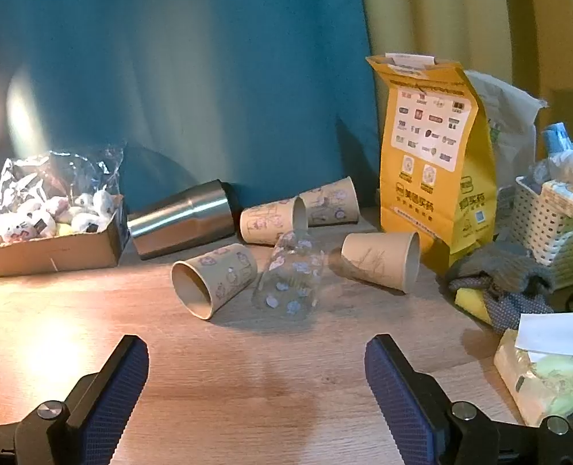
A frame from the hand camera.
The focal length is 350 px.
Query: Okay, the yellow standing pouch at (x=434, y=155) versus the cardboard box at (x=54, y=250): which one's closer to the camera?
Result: the yellow standing pouch
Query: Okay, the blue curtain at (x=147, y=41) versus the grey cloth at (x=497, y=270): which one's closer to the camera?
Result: the grey cloth
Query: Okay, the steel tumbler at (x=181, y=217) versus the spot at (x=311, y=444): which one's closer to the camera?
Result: the spot at (x=311, y=444)
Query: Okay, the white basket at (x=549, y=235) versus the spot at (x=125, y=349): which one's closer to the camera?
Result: the spot at (x=125, y=349)
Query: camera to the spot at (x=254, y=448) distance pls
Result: 9.6 in
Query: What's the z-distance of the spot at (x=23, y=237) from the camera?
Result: 17.2 in
